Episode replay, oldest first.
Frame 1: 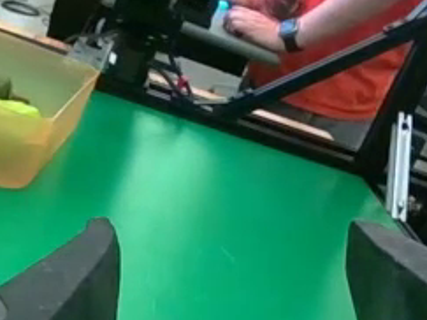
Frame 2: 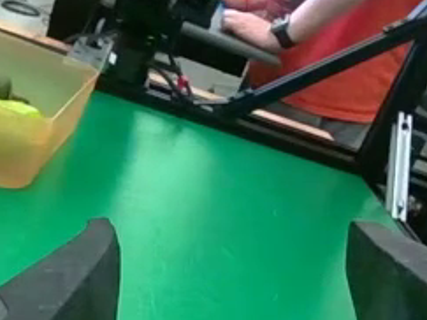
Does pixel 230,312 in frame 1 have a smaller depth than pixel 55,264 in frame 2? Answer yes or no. no
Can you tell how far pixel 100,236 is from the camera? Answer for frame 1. about 98 millimetres
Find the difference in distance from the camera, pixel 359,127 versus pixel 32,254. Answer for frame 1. about 619 millimetres
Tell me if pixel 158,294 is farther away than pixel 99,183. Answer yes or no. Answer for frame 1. no
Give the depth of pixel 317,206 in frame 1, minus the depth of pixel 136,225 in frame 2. 185 millimetres
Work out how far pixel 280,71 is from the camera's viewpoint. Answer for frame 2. about 1098 millimetres
